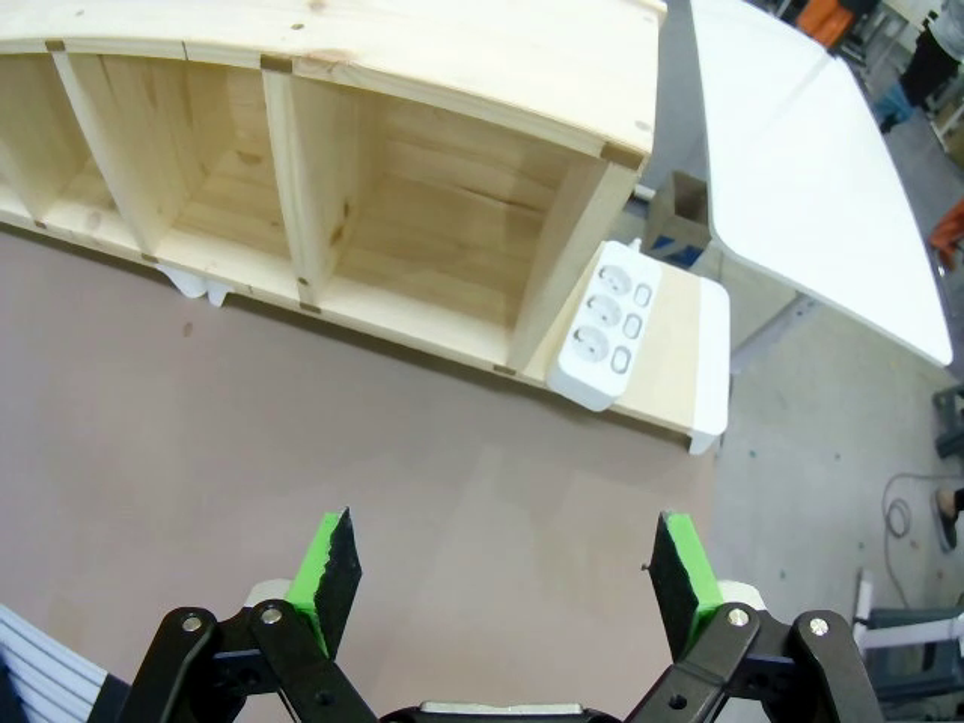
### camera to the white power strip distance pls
483mm.

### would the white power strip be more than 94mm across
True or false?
False.

